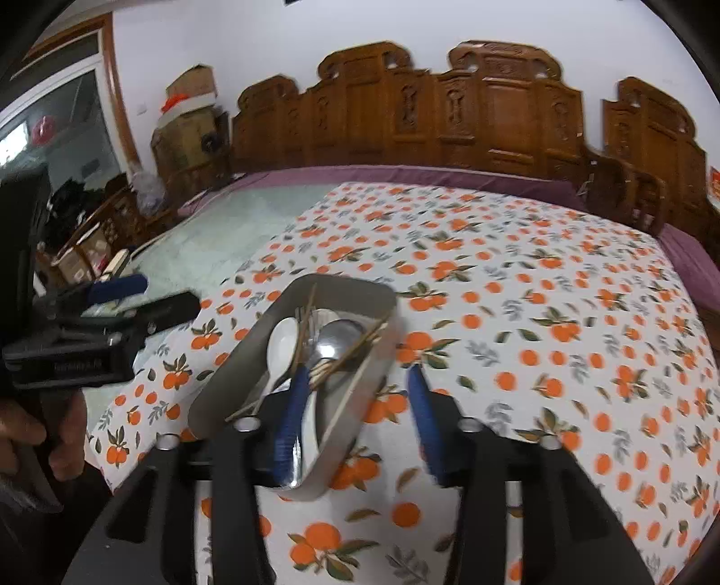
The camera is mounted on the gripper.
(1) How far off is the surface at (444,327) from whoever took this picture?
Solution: It's 11.4 in away.
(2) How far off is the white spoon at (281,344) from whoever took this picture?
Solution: It's 10.5 in away.
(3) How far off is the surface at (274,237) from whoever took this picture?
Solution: It's 20.4 in away.
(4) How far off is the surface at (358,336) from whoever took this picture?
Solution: It's 10.4 in away.
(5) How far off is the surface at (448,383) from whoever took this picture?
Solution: It's 9.5 in away.
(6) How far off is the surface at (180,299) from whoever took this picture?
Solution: It's 5.3 in away.
